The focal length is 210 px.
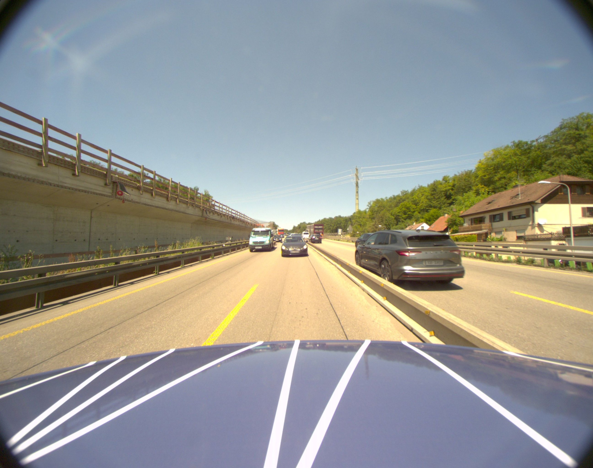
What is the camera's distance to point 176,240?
57.8ft

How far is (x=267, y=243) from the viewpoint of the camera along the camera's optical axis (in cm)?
1950

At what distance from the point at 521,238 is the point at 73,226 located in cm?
4444

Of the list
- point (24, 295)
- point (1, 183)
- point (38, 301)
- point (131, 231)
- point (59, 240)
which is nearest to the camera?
point (24, 295)

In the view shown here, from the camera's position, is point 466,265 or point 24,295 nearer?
point 466,265

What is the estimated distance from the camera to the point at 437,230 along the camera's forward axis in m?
48.2

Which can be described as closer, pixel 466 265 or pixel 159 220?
pixel 466 265

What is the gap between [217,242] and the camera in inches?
917

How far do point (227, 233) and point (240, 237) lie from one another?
847cm

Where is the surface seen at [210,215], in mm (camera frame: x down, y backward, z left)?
(-2212, -22091, 9254)

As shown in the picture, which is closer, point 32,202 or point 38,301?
point 38,301

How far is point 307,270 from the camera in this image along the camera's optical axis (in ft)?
31.6

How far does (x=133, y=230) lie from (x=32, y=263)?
256 inches

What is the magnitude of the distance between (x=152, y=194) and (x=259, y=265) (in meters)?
8.22

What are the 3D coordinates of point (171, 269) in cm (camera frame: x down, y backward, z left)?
(178, -1108, 669)

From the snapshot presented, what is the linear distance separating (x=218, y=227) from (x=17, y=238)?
20314 millimetres

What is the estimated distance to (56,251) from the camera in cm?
873

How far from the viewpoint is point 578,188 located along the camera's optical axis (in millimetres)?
26629

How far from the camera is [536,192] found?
90.4ft

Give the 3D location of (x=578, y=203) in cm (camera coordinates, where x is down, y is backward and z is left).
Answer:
(-411, -2615, -3532)

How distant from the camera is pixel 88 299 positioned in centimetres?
583

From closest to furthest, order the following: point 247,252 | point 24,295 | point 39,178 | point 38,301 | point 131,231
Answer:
point 24,295 < point 38,301 < point 39,178 < point 131,231 < point 247,252

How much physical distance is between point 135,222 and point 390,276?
14.8m
